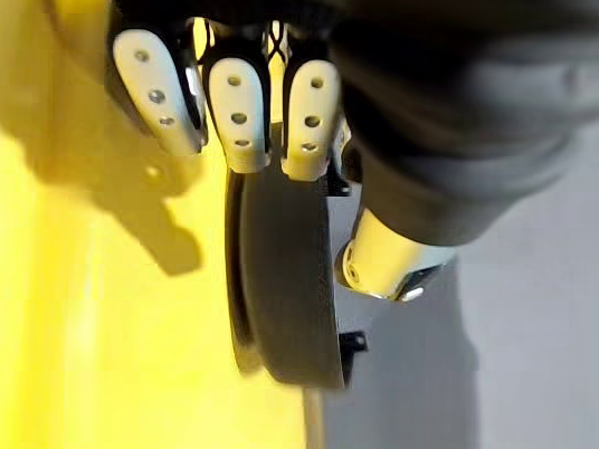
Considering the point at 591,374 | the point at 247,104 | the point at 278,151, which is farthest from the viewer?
the point at 591,374

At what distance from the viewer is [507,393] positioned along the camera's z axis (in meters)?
0.654

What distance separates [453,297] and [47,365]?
2.307 feet

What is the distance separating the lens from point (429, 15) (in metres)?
0.047

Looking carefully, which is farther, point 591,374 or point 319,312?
point 591,374

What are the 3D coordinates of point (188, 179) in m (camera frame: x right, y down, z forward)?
(-0.066, -0.027, 0.200)

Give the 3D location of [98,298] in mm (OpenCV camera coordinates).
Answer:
(-86, 32, 144)

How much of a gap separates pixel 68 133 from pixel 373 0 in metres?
0.136

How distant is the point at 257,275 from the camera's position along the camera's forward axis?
21.9 cm

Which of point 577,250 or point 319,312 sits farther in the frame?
point 577,250

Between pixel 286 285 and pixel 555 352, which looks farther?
pixel 555 352

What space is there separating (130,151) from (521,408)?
792mm

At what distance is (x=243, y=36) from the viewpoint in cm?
7.7

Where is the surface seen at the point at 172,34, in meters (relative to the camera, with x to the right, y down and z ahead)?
(-0.029, -0.044, 0.077)

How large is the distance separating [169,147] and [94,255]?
0.070m

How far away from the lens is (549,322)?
2.216ft

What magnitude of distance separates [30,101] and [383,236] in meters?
0.135

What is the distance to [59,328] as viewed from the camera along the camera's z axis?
0.418ft

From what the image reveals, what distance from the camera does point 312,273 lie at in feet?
0.676

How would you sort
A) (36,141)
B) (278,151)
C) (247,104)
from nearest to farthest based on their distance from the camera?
(247,104) < (36,141) < (278,151)

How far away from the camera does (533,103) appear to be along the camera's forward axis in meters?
0.051

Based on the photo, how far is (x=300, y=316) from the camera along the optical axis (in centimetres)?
21.8

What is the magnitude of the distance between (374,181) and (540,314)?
0.776 meters
